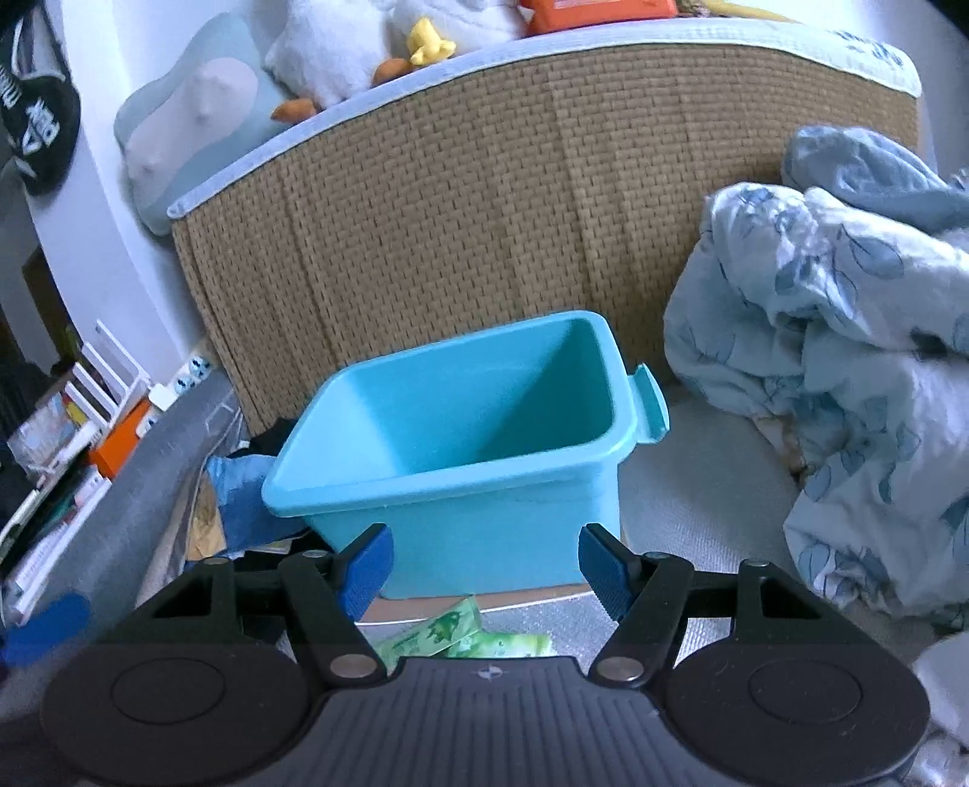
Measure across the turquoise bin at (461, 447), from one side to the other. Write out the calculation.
True span ~ 21.4 cm
Edge pixels: (436, 343), (491, 592)
Span in the image = sqrt((491 - 436)**2 + (592 - 343)**2) = 255 px
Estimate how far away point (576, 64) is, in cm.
36.5
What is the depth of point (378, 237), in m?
0.487
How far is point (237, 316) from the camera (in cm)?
54.5
